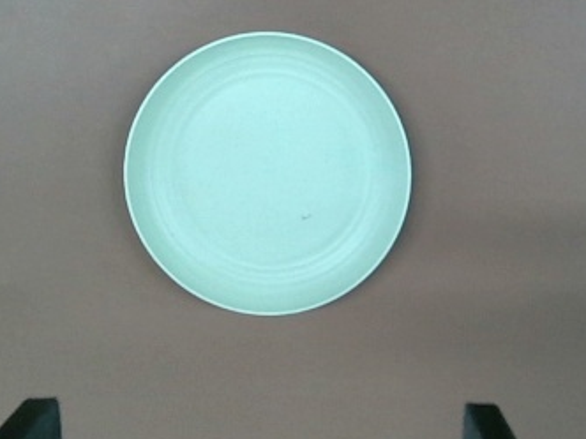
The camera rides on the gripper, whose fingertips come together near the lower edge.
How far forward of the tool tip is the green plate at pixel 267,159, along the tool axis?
40.1 cm
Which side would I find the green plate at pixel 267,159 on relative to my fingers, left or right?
left
